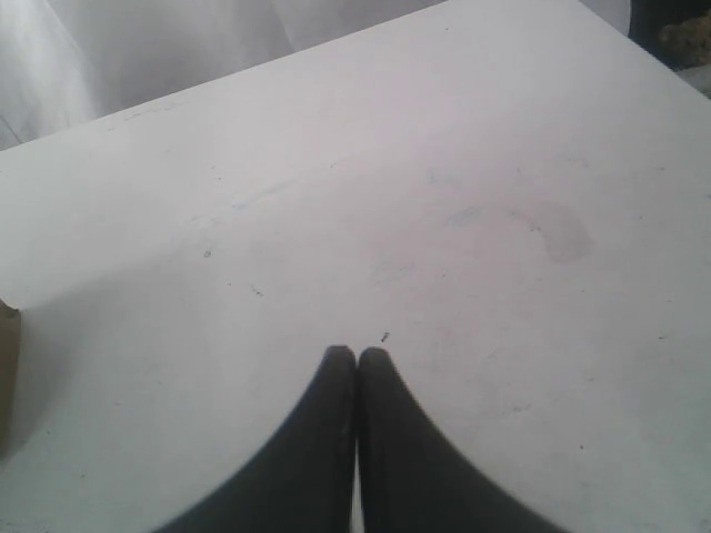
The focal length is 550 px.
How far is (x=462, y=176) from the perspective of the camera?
40.9cm

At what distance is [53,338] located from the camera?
403mm

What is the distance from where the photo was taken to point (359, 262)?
14.75 inches

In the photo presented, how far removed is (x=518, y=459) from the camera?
0.26m

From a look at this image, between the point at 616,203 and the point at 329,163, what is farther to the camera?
the point at 329,163

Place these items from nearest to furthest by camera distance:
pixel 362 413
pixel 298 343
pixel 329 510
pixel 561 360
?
pixel 329 510 < pixel 362 413 < pixel 561 360 < pixel 298 343

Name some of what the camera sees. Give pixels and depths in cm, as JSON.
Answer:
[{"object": "bare table", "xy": [444, 167], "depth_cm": 42.3}]

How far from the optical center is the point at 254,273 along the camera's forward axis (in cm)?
39.5

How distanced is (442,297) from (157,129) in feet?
1.33

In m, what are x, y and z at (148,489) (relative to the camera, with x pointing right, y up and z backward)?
(-0.111, -0.133, -0.297)

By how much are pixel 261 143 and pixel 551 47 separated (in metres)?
0.28

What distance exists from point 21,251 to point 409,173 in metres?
0.35

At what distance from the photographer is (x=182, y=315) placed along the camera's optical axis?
38.3 centimetres

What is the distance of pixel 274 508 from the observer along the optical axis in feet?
0.20

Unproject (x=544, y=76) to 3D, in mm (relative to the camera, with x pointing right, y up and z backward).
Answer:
(163, 143, -473)

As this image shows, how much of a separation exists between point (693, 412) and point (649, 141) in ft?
0.67

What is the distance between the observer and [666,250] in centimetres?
31.6

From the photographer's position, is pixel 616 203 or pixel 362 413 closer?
pixel 362 413
